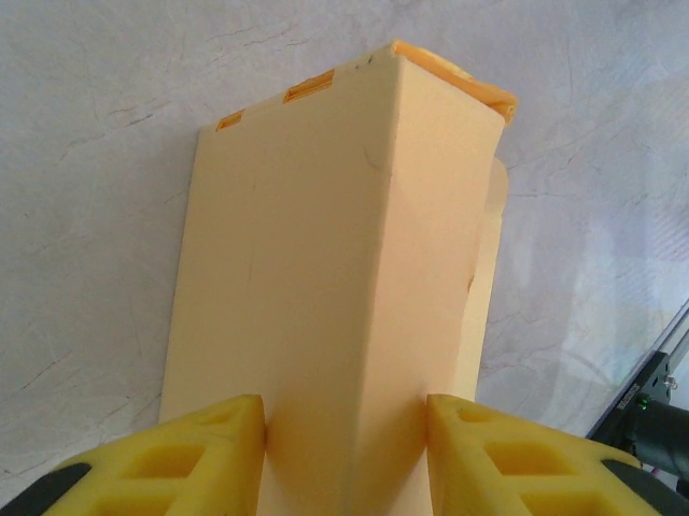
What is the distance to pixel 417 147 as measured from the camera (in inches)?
3.10

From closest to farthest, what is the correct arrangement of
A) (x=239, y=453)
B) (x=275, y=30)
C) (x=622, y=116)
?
(x=239, y=453)
(x=275, y=30)
(x=622, y=116)

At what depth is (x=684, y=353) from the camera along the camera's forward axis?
1.750ft

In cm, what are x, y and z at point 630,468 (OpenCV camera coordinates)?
(4.2, 3.0, 6.1)

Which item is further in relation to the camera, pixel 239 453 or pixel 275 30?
pixel 275 30

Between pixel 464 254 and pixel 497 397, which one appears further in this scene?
pixel 497 397

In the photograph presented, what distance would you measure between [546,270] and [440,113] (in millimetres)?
267

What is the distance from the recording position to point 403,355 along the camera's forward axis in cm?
8.2

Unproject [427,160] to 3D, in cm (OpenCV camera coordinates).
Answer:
(1.7, -1.9, 8.1)

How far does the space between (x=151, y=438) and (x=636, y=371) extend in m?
0.519

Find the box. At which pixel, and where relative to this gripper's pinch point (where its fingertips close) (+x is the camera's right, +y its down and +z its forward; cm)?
(334,237), offset (-0.2, -4.0, -0.9)

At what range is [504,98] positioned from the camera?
0.301 feet

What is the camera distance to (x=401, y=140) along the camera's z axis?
0.249 feet

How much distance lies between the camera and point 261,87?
0.165 meters

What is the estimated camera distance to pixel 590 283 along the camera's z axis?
0.356 metres

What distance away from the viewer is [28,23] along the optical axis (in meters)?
0.121

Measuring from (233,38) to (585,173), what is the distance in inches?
11.53

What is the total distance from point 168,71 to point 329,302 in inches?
4.36
